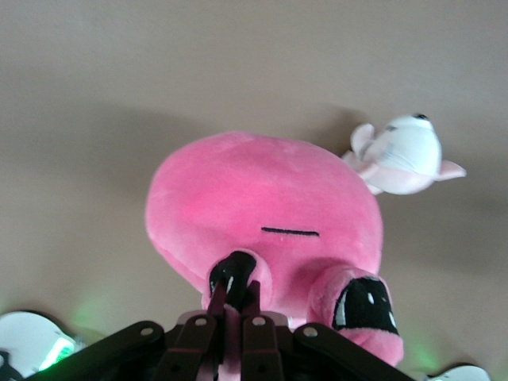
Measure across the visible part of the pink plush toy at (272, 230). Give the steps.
Actual size ≈ 16.4 cm
Edge pixels: (149, 193), (379, 262)
Size in pixels = √((379 - 149)² + (262 - 193)²) = 240 px
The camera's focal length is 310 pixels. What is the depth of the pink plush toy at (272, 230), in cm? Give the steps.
Distance = focal length × actual size / size in pixels = 310 × 16.4 / 240 = 21.2 cm
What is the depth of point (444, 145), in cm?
56.7
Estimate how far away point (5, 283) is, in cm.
61.1
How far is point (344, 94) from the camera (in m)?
0.52
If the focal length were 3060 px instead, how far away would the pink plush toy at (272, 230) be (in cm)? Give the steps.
Distance = focal length × actual size / size in pixels = 3060 × 16.4 / 240 = 209.1 cm
